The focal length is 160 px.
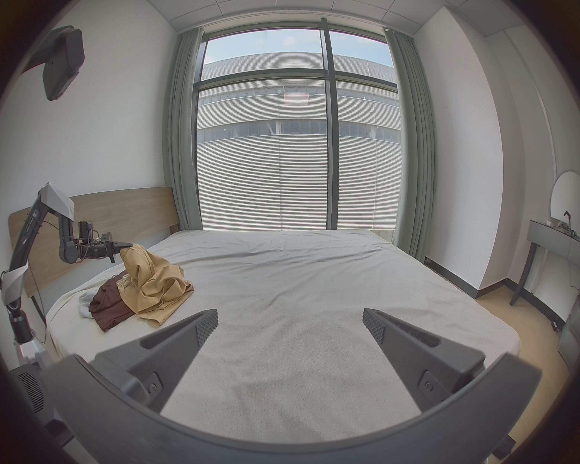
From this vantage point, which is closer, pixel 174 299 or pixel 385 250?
pixel 174 299

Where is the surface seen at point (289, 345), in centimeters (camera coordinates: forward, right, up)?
(35.5, 0.0, -29.6)

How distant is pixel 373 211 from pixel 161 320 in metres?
1.759

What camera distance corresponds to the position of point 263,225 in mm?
1607

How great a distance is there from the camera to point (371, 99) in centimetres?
120.4

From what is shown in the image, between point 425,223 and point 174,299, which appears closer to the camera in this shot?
point 174,299

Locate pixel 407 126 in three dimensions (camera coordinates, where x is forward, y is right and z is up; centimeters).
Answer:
(112.0, 115.5, 102.8)

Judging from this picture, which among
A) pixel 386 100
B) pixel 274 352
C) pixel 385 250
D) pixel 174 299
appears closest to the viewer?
pixel 274 352

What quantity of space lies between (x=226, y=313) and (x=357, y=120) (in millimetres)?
1813

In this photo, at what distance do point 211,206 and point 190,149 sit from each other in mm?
621

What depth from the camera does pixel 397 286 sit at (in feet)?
1.820

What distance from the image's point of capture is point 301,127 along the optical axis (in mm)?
1380

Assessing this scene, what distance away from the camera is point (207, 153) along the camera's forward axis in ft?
4.674

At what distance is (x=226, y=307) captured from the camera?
0.495 meters

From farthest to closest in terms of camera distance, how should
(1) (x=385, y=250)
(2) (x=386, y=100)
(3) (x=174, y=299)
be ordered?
(2) (x=386, y=100), (1) (x=385, y=250), (3) (x=174, y=299)

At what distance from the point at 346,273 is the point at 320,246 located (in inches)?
14.75

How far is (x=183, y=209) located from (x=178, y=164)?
0.461 metres

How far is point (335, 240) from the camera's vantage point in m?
1.157

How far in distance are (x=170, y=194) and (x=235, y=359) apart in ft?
5.423

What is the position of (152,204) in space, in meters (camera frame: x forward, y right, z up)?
(1.100, -1.213, 0.238)

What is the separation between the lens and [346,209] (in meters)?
1.474

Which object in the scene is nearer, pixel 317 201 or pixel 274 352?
pixel 274 352

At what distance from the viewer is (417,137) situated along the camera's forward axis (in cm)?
113.7
